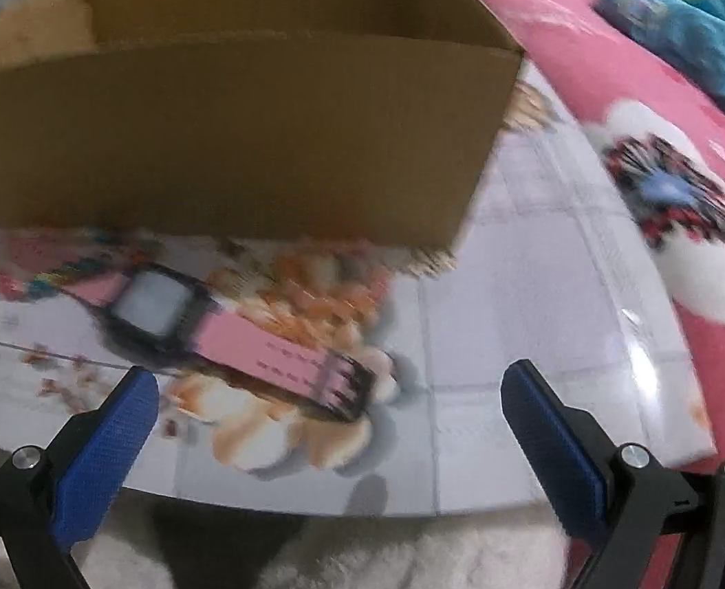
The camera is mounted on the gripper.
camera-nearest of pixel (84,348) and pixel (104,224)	pixel (84,348)
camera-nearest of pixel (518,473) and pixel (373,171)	pixel (518,473)
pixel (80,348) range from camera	170 mm
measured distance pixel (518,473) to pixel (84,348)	206 mm
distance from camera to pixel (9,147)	148 mm
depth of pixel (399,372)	185 mm
